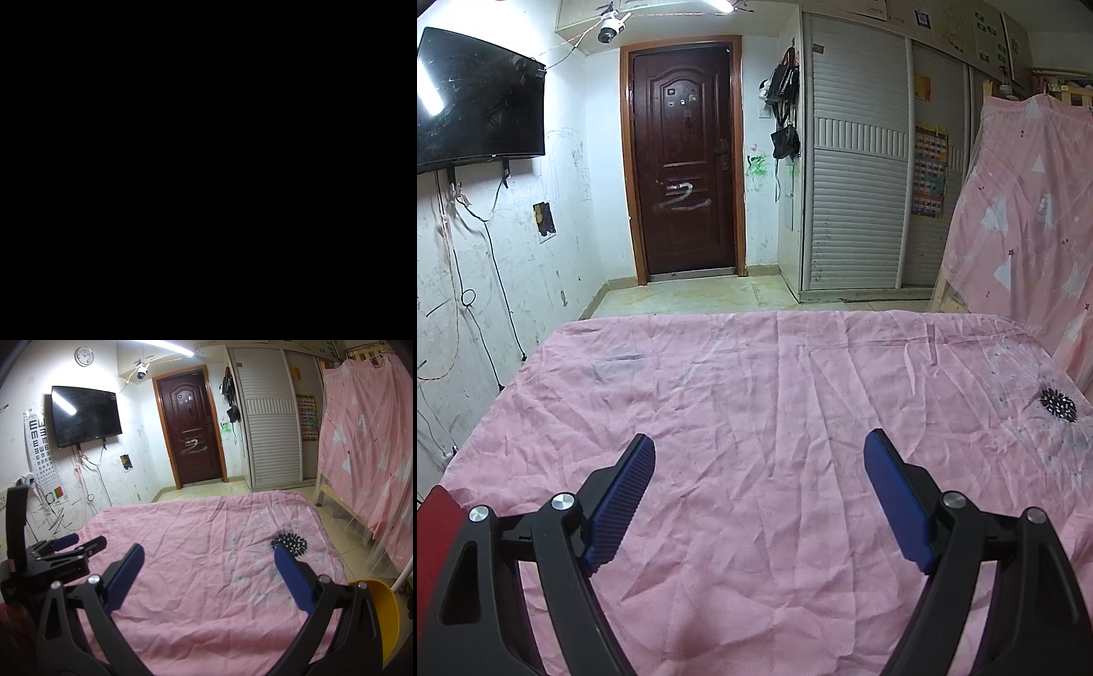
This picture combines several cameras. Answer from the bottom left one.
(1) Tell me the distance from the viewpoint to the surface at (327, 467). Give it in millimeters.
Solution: 1205 millimeters, roughly.
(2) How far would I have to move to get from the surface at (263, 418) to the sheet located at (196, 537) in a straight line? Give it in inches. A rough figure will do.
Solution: Straight line: 75 inches.
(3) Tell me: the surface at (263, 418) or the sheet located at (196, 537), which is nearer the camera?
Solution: The sheet located at (196, 537), by the look of it.
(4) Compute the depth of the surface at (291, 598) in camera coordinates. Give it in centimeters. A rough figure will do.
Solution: 12 centimeters, roughly.
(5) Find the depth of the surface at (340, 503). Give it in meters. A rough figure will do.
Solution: About 1.05 meters.
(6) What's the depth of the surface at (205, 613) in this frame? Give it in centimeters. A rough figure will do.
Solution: Approximately 13 centimeters.
